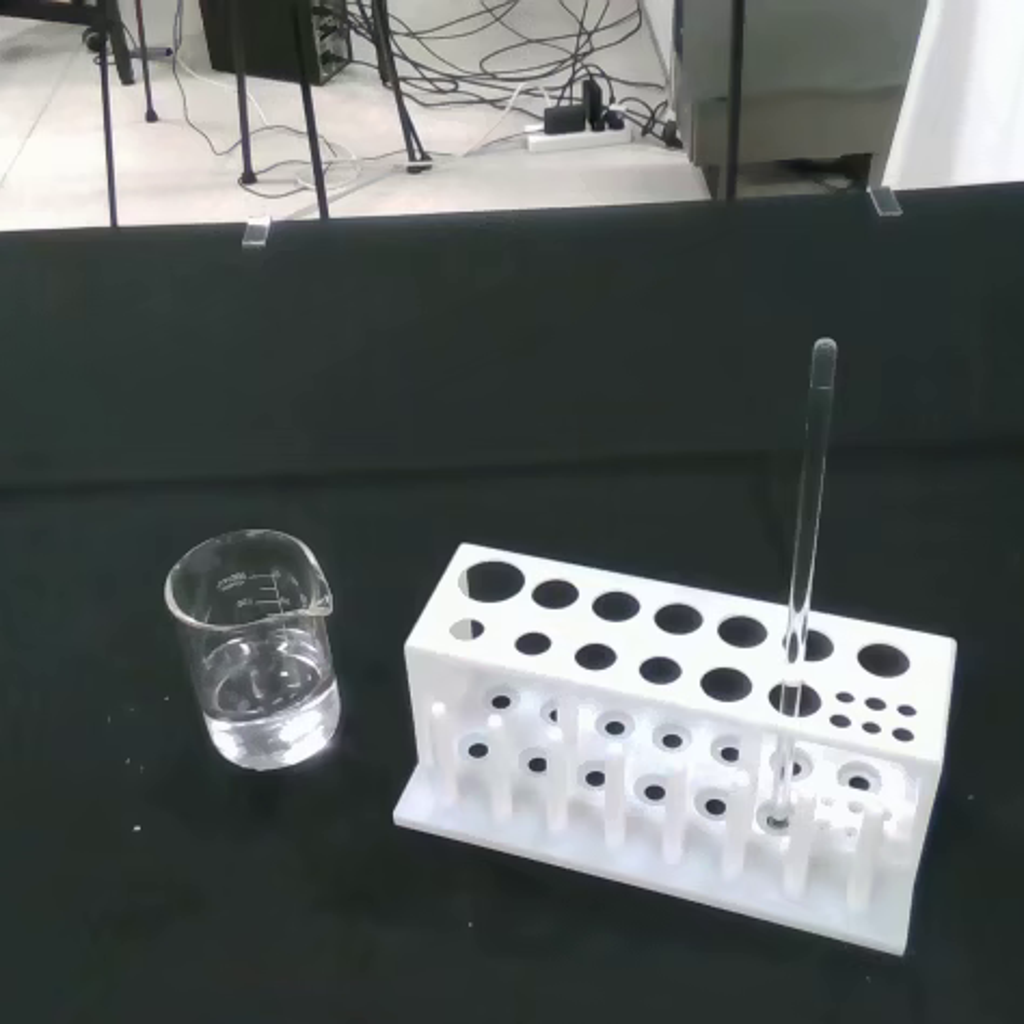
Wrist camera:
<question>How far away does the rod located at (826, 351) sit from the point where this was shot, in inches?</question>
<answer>17.8 in.</answer>
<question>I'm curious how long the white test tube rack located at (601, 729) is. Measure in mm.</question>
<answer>Around 225 mm, longest side.</answer>
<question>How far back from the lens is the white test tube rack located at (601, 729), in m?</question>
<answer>Maybe 0.571 m.</answer>
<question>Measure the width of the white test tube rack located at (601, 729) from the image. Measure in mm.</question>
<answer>About 131 mm.</answer>
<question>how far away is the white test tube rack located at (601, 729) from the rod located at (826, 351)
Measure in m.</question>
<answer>Close to 0.203 m.</answer>
